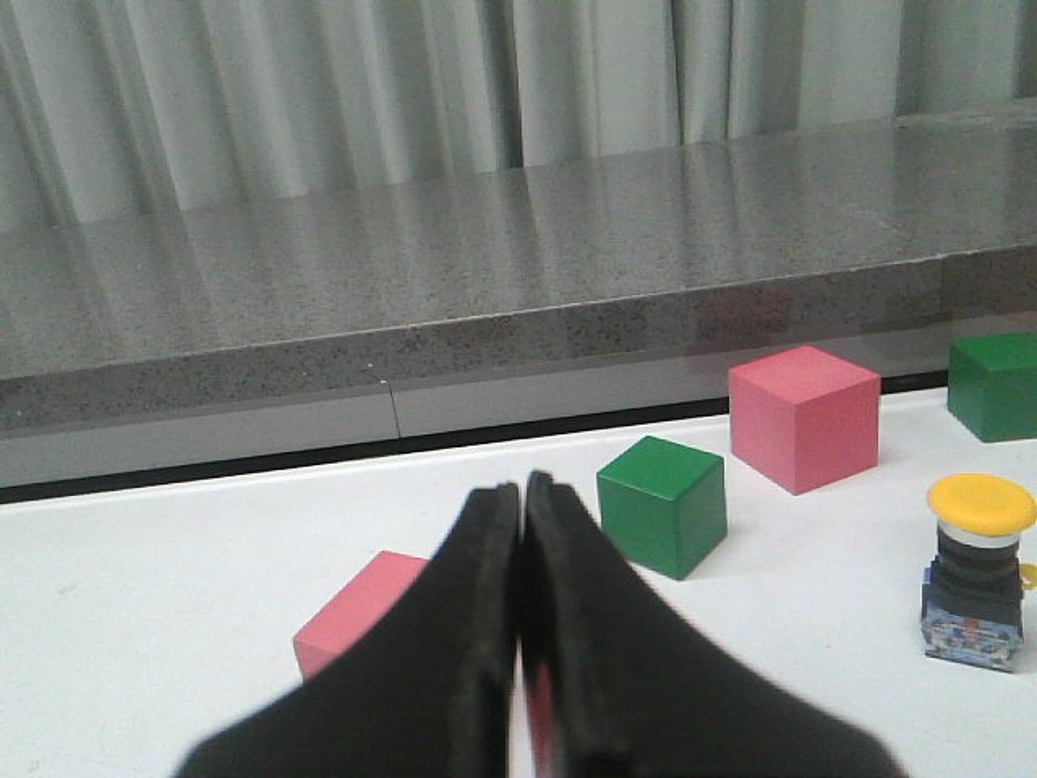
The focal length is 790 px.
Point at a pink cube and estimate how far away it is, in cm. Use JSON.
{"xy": [804, 404], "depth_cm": 44.2}
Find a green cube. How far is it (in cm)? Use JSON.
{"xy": [660, 490], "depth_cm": 39.8}
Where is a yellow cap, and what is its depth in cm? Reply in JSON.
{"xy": [981, 503], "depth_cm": 31.8}
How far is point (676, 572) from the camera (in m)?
0.41
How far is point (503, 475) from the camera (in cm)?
52.5
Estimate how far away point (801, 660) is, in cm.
35.2
